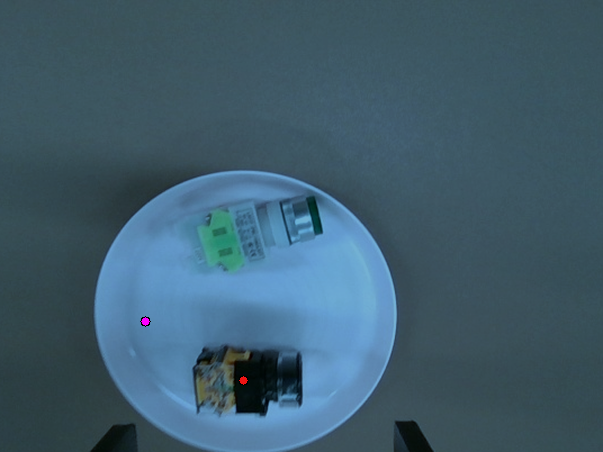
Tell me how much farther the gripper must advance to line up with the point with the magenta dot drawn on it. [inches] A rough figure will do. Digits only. 5
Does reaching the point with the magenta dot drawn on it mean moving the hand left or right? left
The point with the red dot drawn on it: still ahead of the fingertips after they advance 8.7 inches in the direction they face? No.
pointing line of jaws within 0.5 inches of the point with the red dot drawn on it No.
